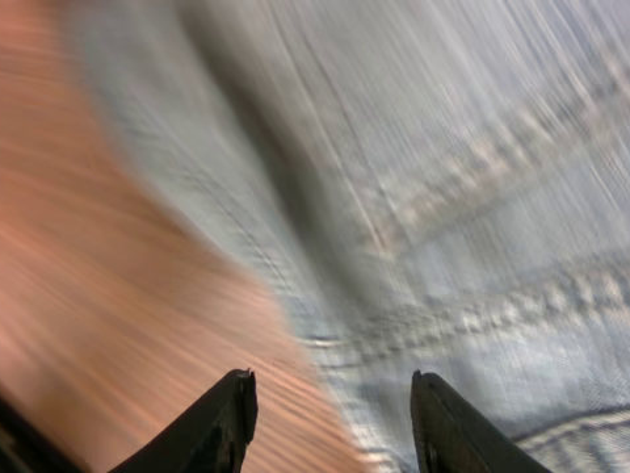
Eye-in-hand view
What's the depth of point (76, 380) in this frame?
I'd say 33.8 cm.
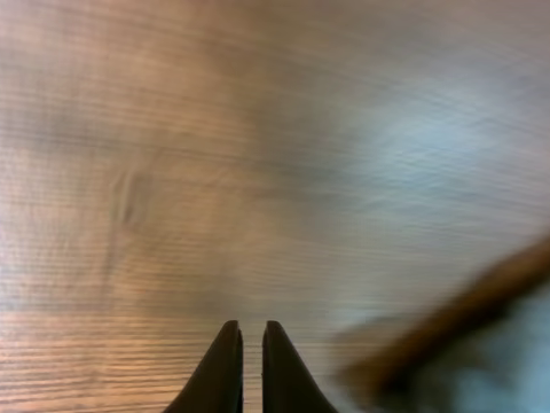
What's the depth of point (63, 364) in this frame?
I'd say 12.2 cm.
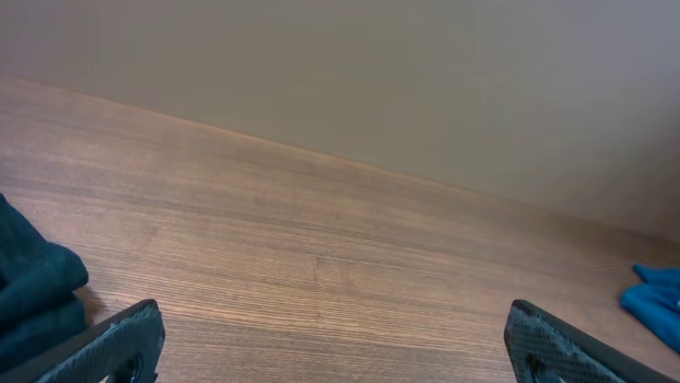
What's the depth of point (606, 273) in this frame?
I'd say 59.0 cm.
